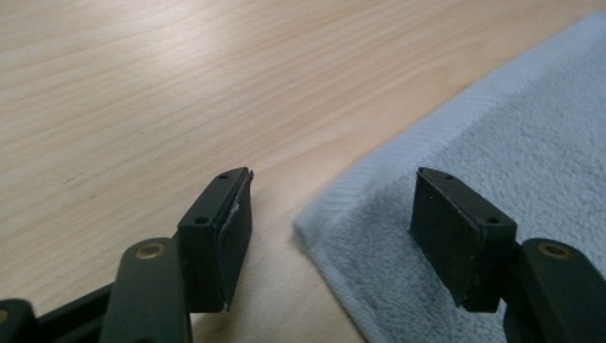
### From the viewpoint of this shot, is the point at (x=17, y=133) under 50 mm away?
No

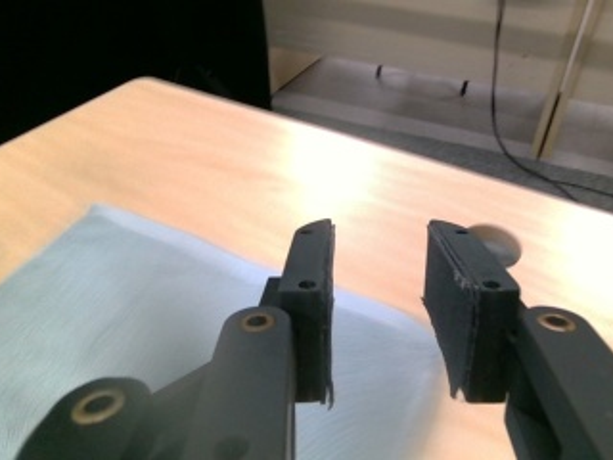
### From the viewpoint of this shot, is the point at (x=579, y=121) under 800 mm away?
No

